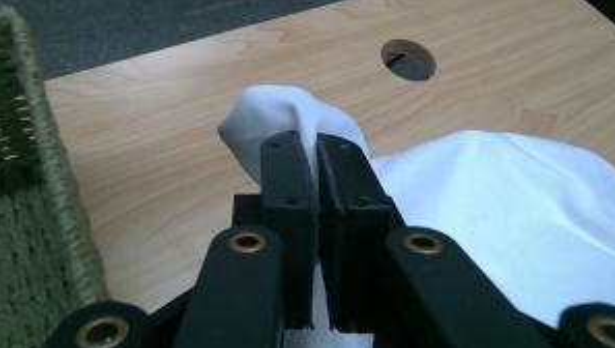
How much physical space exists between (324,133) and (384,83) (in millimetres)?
280

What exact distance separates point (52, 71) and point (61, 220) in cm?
109.5

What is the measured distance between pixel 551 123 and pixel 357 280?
0.37 m

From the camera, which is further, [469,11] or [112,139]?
[469,11]

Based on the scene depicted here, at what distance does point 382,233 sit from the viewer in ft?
0.26

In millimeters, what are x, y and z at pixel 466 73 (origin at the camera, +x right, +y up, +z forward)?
(138, 88, 399)

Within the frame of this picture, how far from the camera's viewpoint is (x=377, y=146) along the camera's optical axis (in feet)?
1.11

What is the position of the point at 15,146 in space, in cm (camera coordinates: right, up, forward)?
(-17.4, 1.6, 25.2)

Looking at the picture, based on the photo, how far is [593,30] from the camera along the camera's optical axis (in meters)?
0.47

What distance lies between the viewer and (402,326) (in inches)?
2.79

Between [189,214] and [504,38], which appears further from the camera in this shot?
[504,38]

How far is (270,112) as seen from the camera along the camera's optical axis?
0.361 feet

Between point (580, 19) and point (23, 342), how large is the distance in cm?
55.2

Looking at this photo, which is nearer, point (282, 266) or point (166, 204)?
point (282, 266)

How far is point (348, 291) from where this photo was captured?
8.2 centimetres

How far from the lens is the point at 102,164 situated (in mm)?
283

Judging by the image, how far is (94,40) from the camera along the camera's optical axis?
1123mm

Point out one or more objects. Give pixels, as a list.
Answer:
- cloth [489,197]
